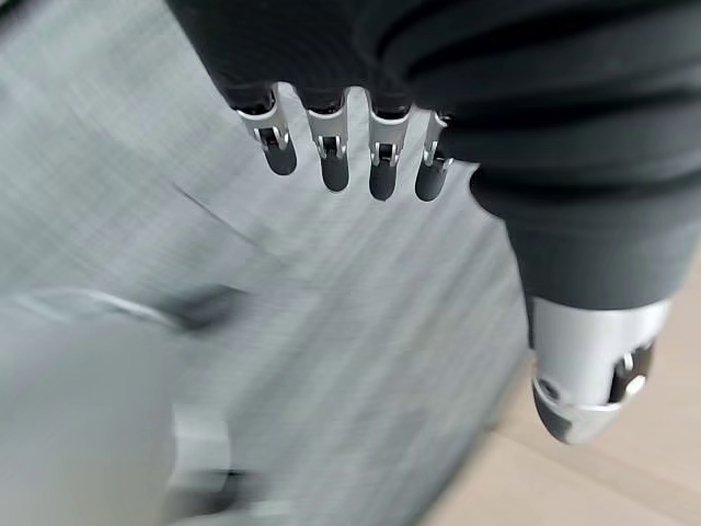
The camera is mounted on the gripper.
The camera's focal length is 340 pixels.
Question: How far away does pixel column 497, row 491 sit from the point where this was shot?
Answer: About 71.0 centimeters.

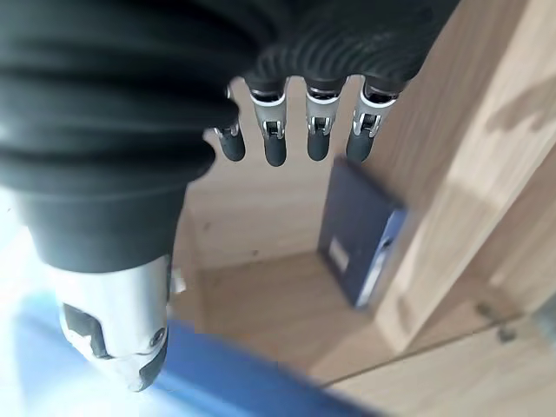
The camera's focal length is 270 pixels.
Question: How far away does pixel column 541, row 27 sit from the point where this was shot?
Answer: About 27.1 centimeters.

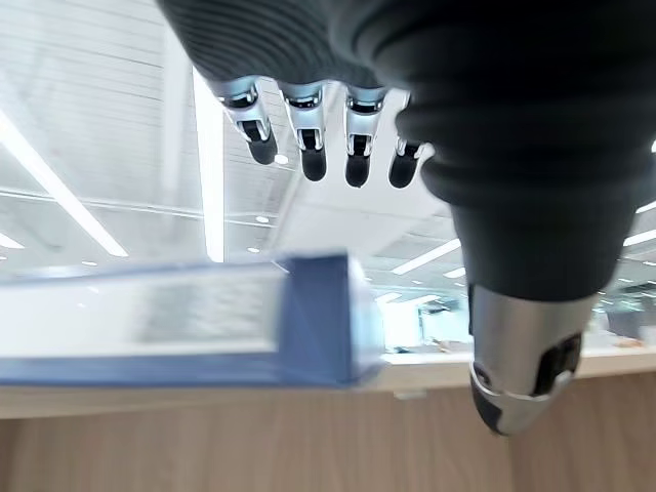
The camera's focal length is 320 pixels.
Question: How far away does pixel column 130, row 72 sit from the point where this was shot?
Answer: About 141.3 centimeters.

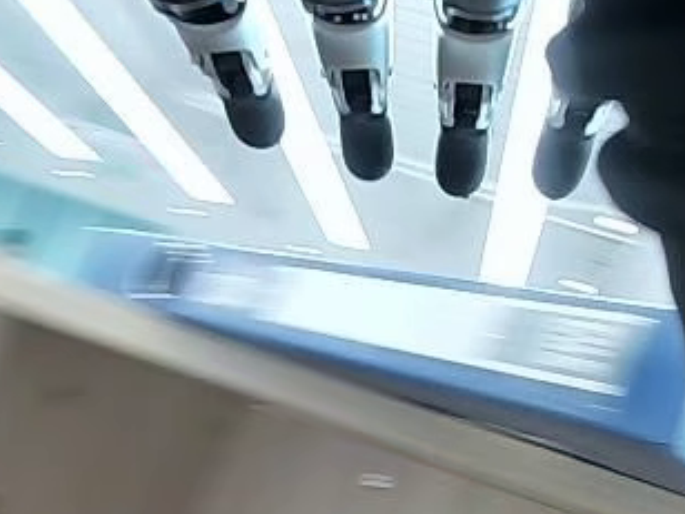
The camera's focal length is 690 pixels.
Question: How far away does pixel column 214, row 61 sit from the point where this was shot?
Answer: About 15.4 centimeters.

